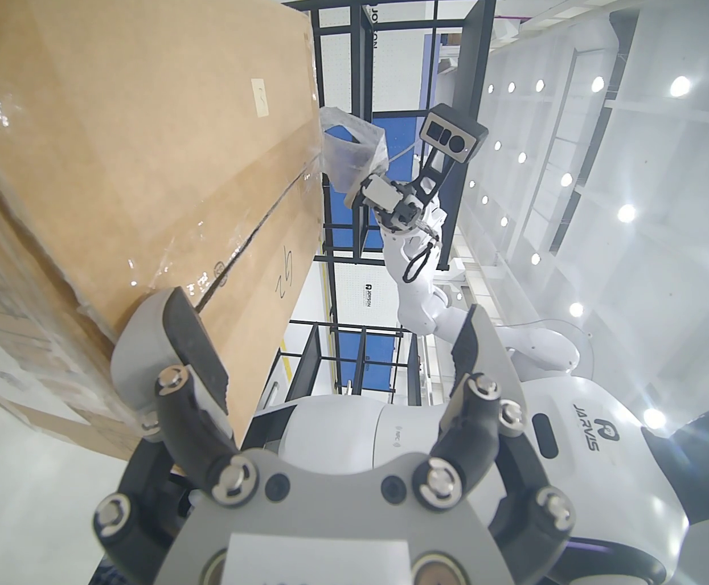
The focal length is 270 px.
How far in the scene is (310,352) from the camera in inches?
66.20

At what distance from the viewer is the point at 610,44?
10.945 ft

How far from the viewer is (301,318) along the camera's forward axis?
2681 mm

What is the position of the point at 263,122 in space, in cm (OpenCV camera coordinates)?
(-5.9, -11.2, 17.3)

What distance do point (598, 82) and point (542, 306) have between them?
319.9 centimetres

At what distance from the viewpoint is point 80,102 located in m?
0.060

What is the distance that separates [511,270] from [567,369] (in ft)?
16.876

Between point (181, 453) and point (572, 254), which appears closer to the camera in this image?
point (181, 453)

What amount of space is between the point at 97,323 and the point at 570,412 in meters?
0.540

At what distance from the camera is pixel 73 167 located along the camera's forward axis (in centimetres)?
6.1

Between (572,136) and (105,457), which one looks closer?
(105,457)

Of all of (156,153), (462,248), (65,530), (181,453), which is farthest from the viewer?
(462,248)

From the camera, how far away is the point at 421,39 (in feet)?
7.126

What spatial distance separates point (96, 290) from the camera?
0.070 m

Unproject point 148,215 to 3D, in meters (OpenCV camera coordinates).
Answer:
(-0.072, -0.027, 0.090)

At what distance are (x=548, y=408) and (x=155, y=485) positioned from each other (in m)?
0.521

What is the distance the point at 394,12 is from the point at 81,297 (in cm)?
309.9

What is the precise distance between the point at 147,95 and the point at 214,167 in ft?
0.145

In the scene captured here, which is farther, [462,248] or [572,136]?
[462,248]

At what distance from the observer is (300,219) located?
0.271 meters

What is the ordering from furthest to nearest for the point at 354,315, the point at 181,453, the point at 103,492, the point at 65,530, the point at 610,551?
the point at 354,315 → the point at 610,551 → the point at 103,492 → the point at 65,530 → the point at 181,453

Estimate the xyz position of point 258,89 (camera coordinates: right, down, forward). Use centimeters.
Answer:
(-5.9, -12.5, 16.2)

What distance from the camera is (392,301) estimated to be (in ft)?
12.246
